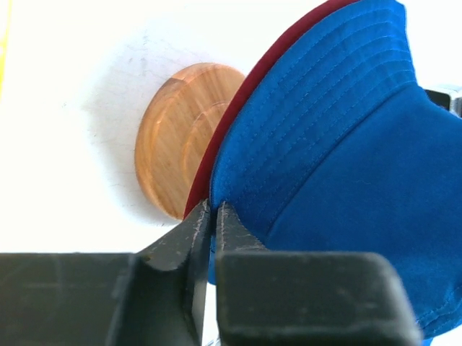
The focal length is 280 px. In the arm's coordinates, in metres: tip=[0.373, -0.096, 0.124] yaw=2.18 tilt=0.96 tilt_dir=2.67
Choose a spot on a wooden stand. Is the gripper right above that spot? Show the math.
Wooden stand: at (175, 148)
Spot straight below the gripper: (104, 154)
Error right in the picture ≈ 0.049 m
Error up in the picture ≈ -0.005 m (measured parallel to the ground, though from here the point appears above the landing spot)
Picture right, in the arm's axes = (cos(yaw), sin(yaw)) = (cos(2.18), sin(2.18)) = (-0.572, 0.820)
Picture up, in the arm's axes = (-sin(yaw), cos(yaw)) = (-0.820, -0.572)
Move = error right * picture right + error up * picture up = 0.049 * (-0.572, 0.820) + (-0.005) * (-0.820, -0.572) = (-0.024, 0.043) m
Goal = tip + move = (0.373, -0.096) + (-0.024, 0.043) = (0.349, -0.053) m
Length of the move = sqrt((-0.024)^2 + 0.043^2) = 0.049 m
Lined up (within 0.02 m)? 0.049 >= 0.02, so no
